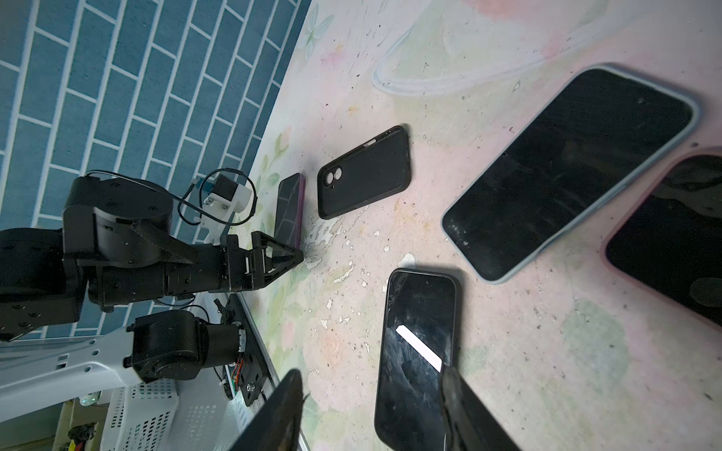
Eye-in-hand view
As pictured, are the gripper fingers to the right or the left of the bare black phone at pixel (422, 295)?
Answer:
Left.
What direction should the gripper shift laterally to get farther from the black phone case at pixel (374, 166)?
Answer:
Left.
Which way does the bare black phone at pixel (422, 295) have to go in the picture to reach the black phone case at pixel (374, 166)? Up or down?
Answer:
Up.
